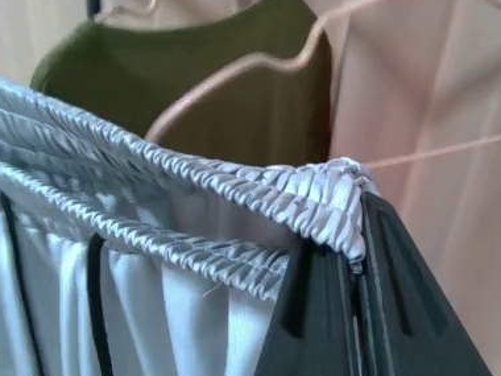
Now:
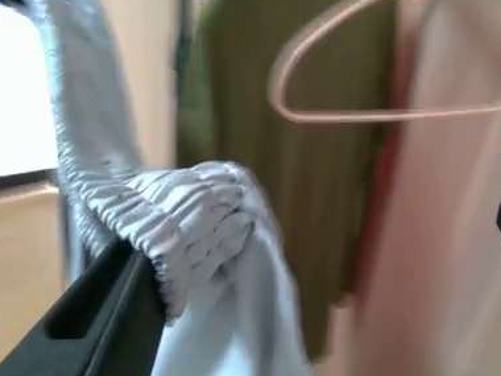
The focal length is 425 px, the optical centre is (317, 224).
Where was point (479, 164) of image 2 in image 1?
[404, 198]
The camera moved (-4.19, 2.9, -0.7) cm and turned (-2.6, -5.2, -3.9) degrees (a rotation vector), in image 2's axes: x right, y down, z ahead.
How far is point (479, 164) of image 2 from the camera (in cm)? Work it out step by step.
In image 1: (404, 198)
Lens distortion: small
With the camera's turn undone = (404, 198) rotated by (2.6, 5.2, 3.9) degrees = (448, 185)
Disparity in x = 448 − 479 = -31 px
Pixels from centre = 448 − 317 = 131 px
Depth = (focal length × move right − pixels from centre × move ahead) / disparity = (425 × (-4.19) − 131 × (-0.7)) / (-31) = (-1780.75 − (-91.7)) / (-31) = -1689.05 / (-31) = 54.5 cm
